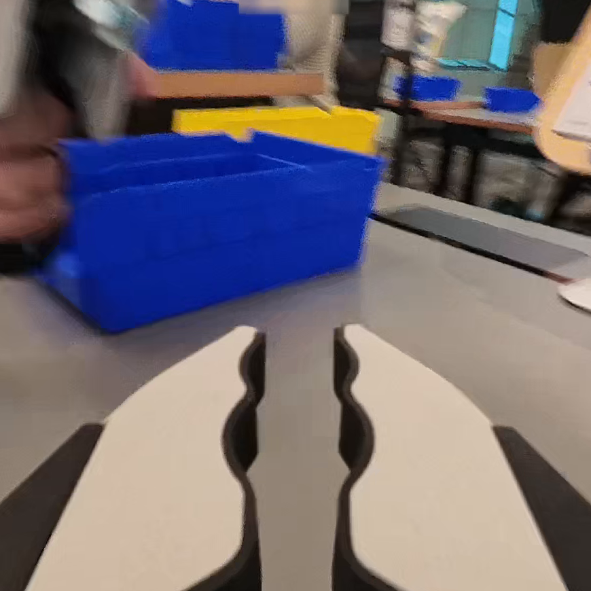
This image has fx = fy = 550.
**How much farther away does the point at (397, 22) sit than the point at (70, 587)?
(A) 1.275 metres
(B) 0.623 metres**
(A)

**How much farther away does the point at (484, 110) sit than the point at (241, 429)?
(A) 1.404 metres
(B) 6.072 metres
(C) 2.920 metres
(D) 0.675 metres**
(C)

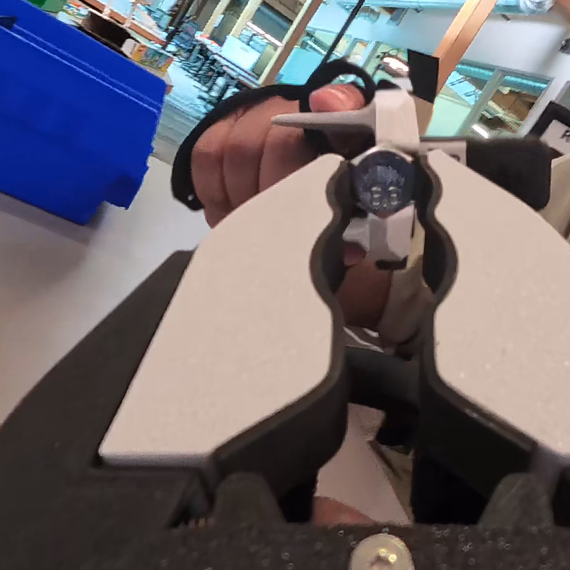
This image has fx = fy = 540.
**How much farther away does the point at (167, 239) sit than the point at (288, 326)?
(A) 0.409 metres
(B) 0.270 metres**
(A)

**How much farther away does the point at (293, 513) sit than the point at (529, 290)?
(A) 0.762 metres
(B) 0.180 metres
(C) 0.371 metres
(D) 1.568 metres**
(B)

